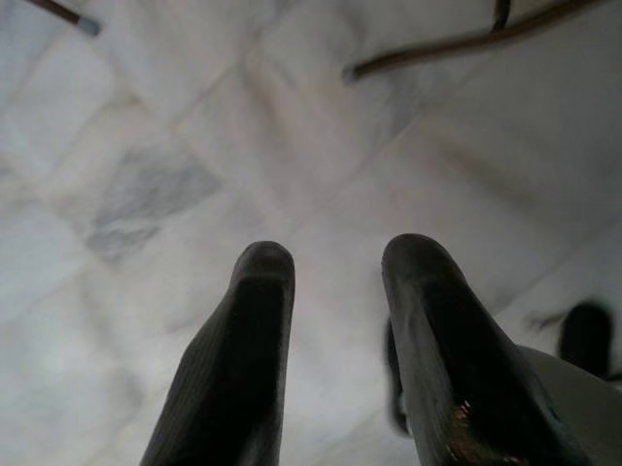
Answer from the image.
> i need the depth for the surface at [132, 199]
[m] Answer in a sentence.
The distance from the camera to the surface at [132, 199] is 0.680 meters.
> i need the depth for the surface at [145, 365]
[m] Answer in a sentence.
The distance from the camera to the surface at [145, 365] is 0.674 meters.
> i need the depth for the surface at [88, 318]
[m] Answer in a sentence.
The distance from the camera to the surface at [88, 318] is 0.690 meters.
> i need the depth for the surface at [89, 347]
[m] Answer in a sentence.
The distance from the camera to the surface at [89, 347] is 0.690 meters.
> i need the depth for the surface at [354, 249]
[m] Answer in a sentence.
The distance from the camera to the surface at [354, 249] is 0.645 meters.
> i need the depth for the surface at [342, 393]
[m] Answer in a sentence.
The distance from the camera to the surface at [342, 393] is 0.641 meters.
